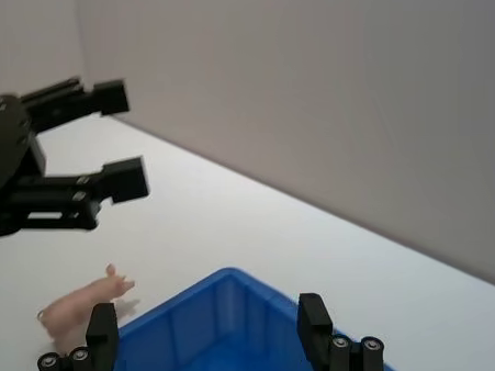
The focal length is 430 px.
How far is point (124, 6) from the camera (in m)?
0.760
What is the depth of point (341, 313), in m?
0.413
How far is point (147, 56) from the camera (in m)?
0.765
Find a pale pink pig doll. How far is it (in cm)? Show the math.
Location: (66, 317)
Endpoints: (50, 334), (130, 281)
Size in the image = √((130 − 50)² + (334 − 281)²) = 96 px
Real size ≈ 8.8 cm
Distance = focal length × real size ÷ size in the image = 430 × 8.8 ÷ 96 = 39.4 cm
